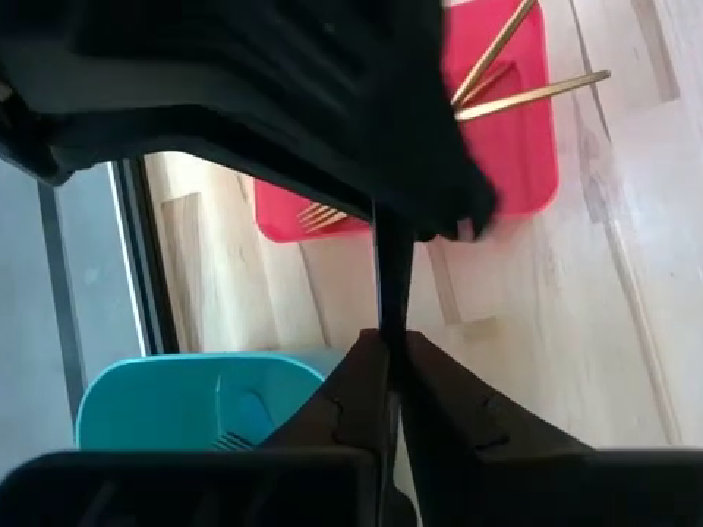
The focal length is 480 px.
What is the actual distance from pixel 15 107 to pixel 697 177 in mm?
343

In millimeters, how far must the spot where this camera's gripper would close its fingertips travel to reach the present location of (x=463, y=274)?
236

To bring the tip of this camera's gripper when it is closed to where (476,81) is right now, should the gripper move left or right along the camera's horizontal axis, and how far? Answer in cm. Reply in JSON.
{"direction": "right", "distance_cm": 6.6}

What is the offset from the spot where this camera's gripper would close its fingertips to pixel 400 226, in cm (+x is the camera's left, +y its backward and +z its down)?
(0.0, 1.1, -2.8)

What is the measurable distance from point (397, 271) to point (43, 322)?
6.167 ft

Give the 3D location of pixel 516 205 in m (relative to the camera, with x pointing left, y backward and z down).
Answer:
(-0.112, -0.323, -0.039)

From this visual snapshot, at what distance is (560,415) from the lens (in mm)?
313

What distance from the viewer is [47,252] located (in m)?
1.622

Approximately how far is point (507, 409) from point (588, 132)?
29.7cm

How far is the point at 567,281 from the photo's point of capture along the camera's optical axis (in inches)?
12.33

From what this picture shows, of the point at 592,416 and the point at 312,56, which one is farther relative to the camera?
the point at 592,416

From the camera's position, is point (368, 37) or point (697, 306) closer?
point (368, 37)

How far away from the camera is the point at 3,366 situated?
1.688 metres

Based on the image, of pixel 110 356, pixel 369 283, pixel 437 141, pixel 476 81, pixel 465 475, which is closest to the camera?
pixel 465 475

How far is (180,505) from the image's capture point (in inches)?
1.38

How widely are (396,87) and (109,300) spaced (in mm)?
1663

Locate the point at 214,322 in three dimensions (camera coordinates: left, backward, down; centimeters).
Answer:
(11.6, -40.0, 5.0)

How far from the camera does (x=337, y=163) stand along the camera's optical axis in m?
0.084

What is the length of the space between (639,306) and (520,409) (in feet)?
0.917

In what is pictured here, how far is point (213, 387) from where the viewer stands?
381 millimetres

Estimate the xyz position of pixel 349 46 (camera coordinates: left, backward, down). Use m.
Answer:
(0.000, -0.071, -0.033)

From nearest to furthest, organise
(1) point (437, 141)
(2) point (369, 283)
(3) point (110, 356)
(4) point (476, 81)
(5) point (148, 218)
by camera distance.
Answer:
1. (1) point (437, 141)
2. (4) point (476, 81)
3. (2) point (369, 283)
4. (5) point (148, 218)
5. (3) point (110, 356)

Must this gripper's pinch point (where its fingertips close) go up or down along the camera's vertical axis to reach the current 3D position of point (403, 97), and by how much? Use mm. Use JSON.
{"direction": "up", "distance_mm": 47}

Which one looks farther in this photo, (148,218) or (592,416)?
(148,218)

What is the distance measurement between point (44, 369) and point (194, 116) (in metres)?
1.881

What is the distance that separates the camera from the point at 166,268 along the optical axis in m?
0.416

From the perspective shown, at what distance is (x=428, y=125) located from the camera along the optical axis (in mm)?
82
